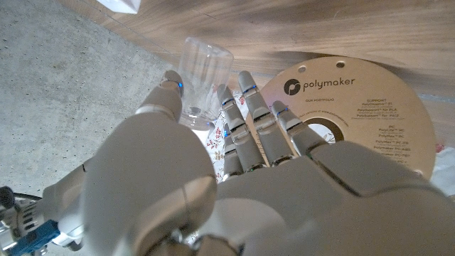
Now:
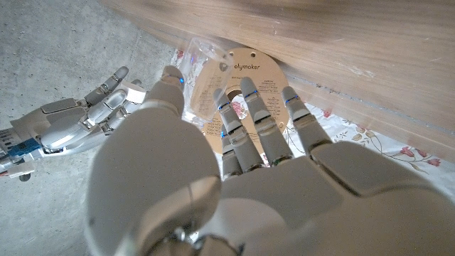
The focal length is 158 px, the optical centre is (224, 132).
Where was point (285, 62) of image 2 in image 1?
[408, 68]
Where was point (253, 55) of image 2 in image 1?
[341, 65]
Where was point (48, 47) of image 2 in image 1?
[102, 93]
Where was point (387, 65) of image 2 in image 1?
out of view
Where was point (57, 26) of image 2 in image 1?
[111, 74]
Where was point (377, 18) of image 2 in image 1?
out of view
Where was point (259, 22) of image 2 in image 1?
out of view
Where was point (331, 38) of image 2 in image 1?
out of view
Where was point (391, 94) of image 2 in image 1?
out of view
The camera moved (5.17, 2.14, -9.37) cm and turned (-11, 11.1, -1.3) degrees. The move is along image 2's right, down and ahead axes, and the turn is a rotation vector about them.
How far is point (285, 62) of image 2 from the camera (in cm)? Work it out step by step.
Same point in image 1: (408, 68)
Lens distortion: small, but non-square pixels can throw off triangulation
Depth by eye ≈ 28.3 cm
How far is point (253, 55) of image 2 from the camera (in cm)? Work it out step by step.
Same point in image 1: (341, 65)
Lens distortion: small, but non-square pixels can throw off triangulation
Depth by eye ≈ 29.7 cm
